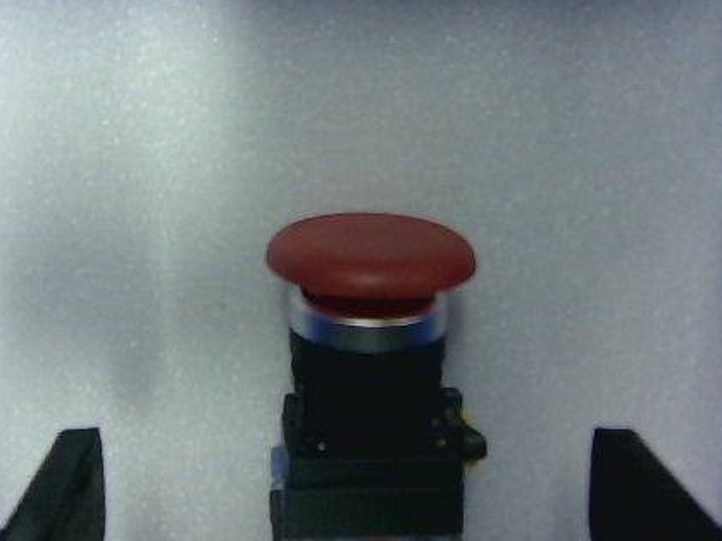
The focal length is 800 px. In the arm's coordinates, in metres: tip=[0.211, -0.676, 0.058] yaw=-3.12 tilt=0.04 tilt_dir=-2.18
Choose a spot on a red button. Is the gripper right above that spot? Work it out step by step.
Red button: pixel (373, 398)
Going straight down, the gripper lands at: (354, 444)
Offset right in the image ≈ 0.002 m
Offset up in the image ≈ 0.015 m
Image right, in the arm's axes = (cos(yaw), sin(yaw)) = (cos(-3.12), sin(-3.12)) = (-1.000, -0.022)
Image up, in the arm's axes = (-sin(yaw), cos(yaw)) = (0.022, -1.000)
Move = offset right · image right + offset up · image up = 0.002 · (-1.000, -0.022) + 0.015 · (0.022, -1.000) = (-0.002, -0.015) m
Target = tip + move = (0.211, -0.676) + (-0.002, -0.015) = (0.209, -0.691) m
Distance to move = √((-0.002)² + (-0.015)²) = 0.015 m
Lined up (within 0.02 m)? 0.015 < 0.02, so yes
